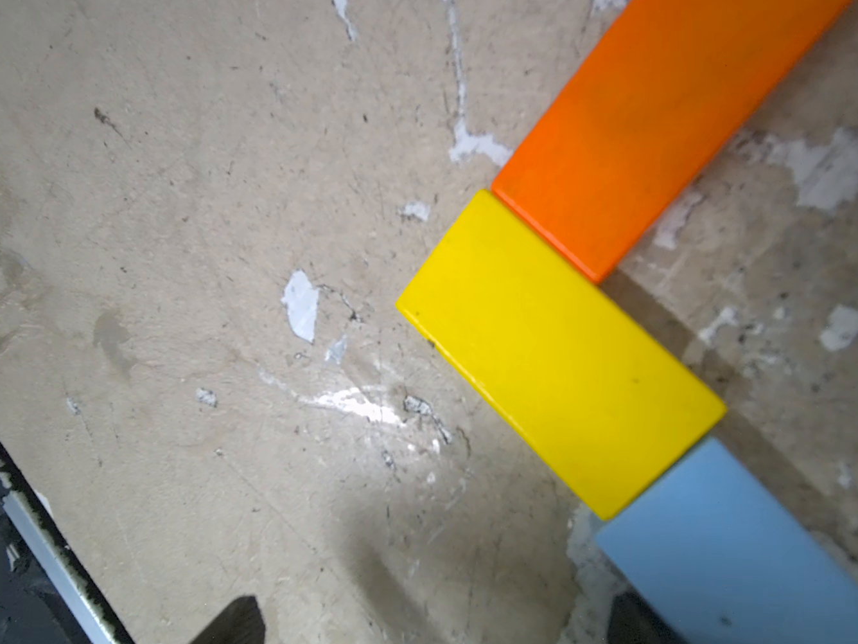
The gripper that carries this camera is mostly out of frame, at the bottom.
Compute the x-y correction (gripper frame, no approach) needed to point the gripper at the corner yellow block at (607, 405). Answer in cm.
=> 3.3 to the right, then 4.6 up
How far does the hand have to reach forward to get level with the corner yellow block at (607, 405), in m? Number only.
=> 0.009
